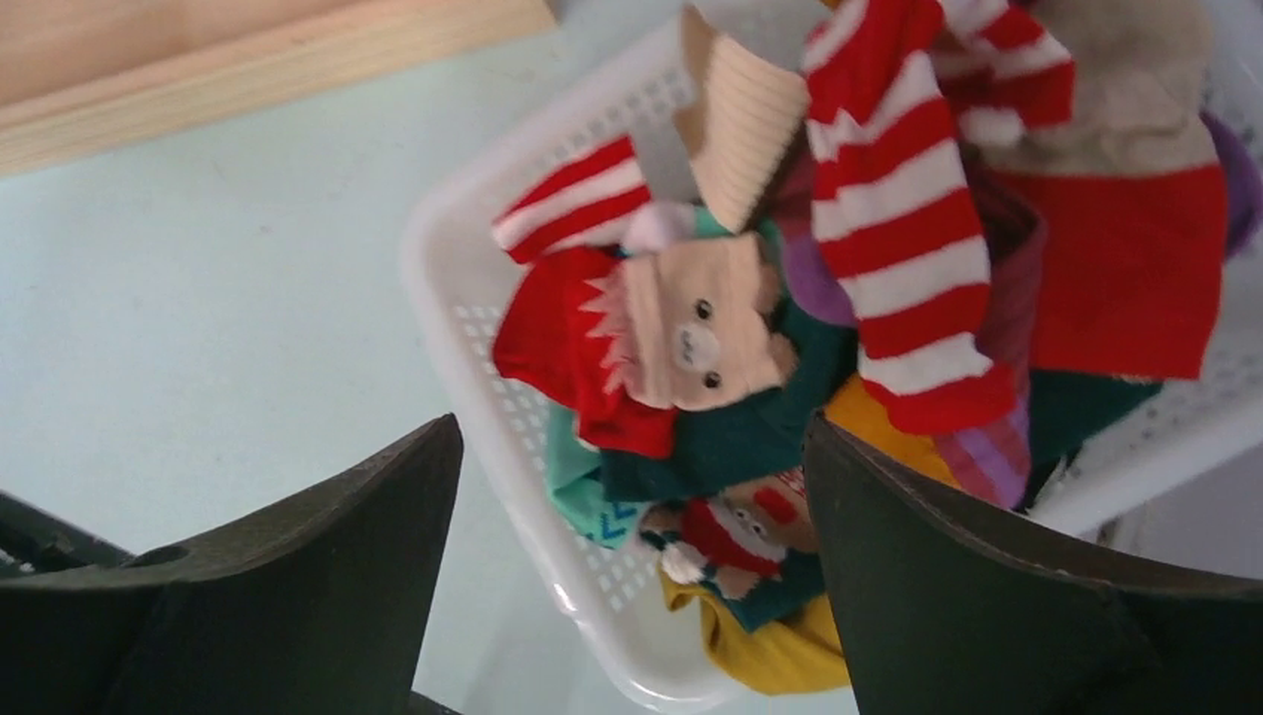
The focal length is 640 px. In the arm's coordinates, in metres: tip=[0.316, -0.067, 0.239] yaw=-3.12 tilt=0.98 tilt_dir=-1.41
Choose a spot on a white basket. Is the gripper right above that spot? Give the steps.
White basket: pixel (1199, 425)
Going straight down, the gripper lands at: (691, 418)
Offset right in the image ~ 0.190 m
Offset up in the image ~ 0.000 m
Image right, in the arm's axes = (cos(yaw), sin(yaw)) = (cos(-3.12), sin(-3.12)) = (-1.000, -0.022)
Image up, in the arm's axes = (-sin(yaw), cos(yaw)) = (0.022, -1.000)
Move = offset right * image right + offset up * image up = 0.190 * (-1.000, -0.022) + 0.000 * (0.022, -1.000) = (-0.190, -0.004) m
Goal = tip + move = (0.316, -0.067) + (-0.190, -0.004) = (0.126, -0.071) m
Length of the move = sqrt((-0.190)**2 + (-0.004)**2) = 0.190 m
Lined up (within 0.02 m)? 0.190 >= 0.02, so no
